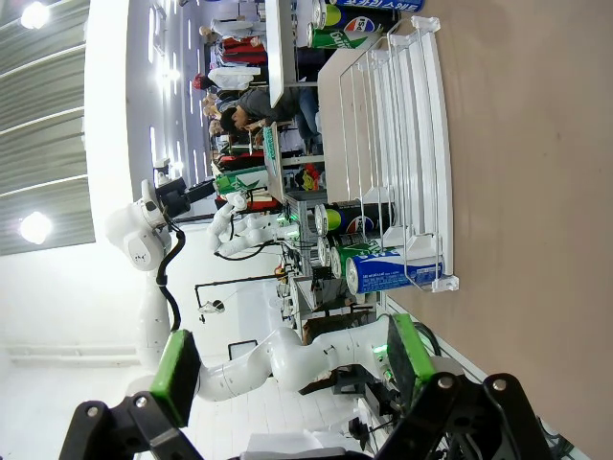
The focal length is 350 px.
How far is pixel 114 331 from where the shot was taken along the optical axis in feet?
14.537

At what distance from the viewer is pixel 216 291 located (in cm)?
407.9

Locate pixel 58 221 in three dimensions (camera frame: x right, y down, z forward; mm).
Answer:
(-3717, -281, 4213)

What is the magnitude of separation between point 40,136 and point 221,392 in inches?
207.42

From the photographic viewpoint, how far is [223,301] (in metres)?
4.088

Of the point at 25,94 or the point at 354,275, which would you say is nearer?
the point at 354,275

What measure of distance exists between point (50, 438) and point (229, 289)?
299.2 centimetres

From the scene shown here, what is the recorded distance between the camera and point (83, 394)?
3656 millimetres

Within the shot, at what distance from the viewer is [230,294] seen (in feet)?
13.410

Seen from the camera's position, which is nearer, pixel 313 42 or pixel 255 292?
pixel 313 42

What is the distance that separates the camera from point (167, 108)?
580.7 cm

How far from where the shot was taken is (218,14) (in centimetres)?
623.8

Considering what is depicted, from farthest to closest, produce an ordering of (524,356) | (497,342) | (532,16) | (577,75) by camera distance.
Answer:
(497,342), (524,356), (532,16), (577,75)

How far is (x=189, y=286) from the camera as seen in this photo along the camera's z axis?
4554 millimetres

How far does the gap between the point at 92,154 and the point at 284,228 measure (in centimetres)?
319.5

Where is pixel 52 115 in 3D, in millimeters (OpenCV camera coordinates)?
(-3843, -1876, 3931)

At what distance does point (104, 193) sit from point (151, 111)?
1.733 m

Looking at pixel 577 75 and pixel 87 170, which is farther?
pixel 87 170

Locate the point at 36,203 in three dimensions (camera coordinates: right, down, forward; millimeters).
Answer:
(-4126, -563, 4089)

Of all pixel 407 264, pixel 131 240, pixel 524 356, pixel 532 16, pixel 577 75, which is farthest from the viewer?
pixel 131 240

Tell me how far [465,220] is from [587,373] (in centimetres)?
24.8

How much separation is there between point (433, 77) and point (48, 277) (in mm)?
5569

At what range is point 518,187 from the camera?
31.5cm
